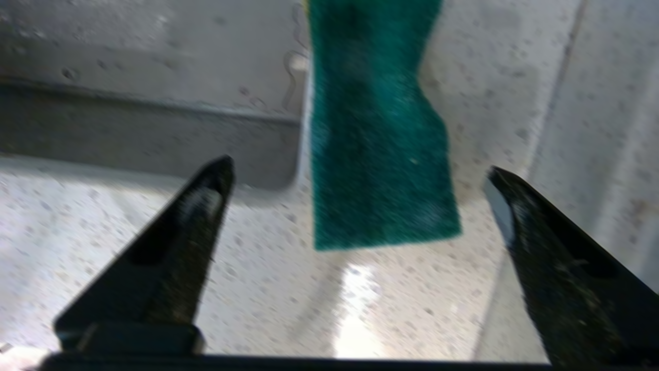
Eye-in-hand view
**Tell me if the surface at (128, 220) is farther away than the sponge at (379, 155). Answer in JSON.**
{"value": true}

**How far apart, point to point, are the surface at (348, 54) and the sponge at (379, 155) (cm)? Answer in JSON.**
{"value_cm": 4.0}

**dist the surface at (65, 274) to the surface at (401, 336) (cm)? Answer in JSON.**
{"value_cm": 16.4}

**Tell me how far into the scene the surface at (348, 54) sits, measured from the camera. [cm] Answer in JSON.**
{"value_cm": 12.6}

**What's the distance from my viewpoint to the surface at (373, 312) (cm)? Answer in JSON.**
{"value_cm": 15.6}

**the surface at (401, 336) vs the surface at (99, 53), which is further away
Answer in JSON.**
{"value": "surface at (99, 53)"}

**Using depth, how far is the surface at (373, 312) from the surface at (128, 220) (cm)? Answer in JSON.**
{"value_cm": 12.1}

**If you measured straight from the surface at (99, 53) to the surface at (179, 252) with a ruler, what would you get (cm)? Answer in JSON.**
{"value_cm": 36.9}

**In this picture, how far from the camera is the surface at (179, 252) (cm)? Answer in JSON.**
{"value_cm": 7.9}

